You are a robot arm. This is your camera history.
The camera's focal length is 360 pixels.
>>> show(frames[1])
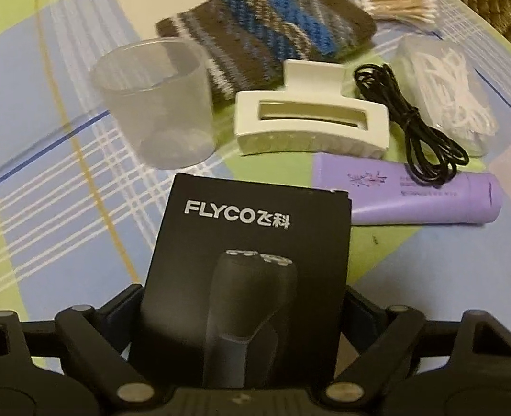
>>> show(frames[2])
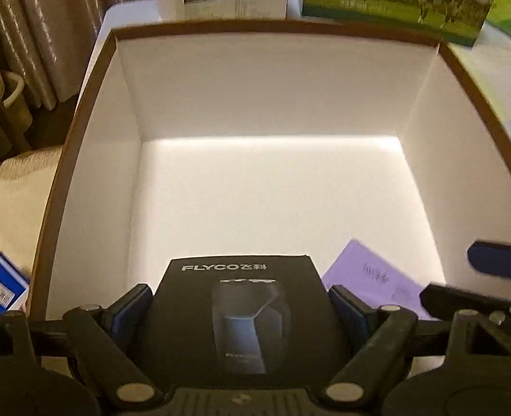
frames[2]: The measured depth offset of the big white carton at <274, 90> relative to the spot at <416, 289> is 0.042 meters.
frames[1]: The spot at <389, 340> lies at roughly 0.083 meters from the camera.
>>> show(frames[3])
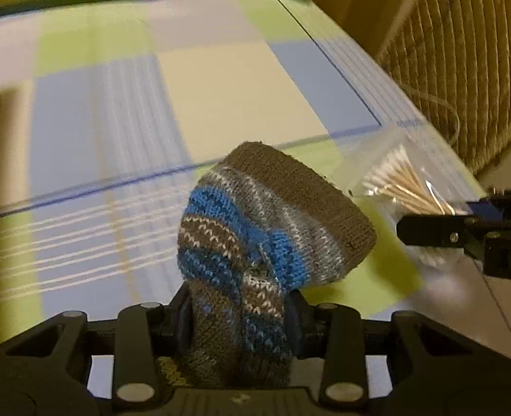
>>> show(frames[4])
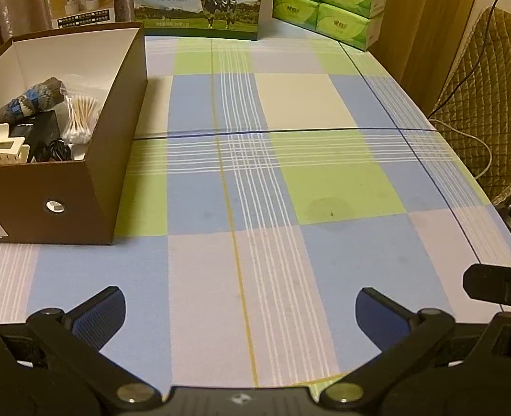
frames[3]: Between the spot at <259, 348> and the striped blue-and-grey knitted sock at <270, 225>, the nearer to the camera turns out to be the spot at <259, 348>.
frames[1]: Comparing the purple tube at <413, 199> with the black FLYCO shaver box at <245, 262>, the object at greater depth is the purple tube.
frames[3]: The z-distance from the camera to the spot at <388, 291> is 0.273 meters.
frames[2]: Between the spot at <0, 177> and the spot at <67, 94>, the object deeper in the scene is the spot at <67, 94>.
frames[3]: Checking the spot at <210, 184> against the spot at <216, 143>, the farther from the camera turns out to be the spot at <216, 143>.
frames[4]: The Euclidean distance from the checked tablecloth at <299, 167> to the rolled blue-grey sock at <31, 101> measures 0.384 meters.
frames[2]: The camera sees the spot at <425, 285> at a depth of 0.246 meters.
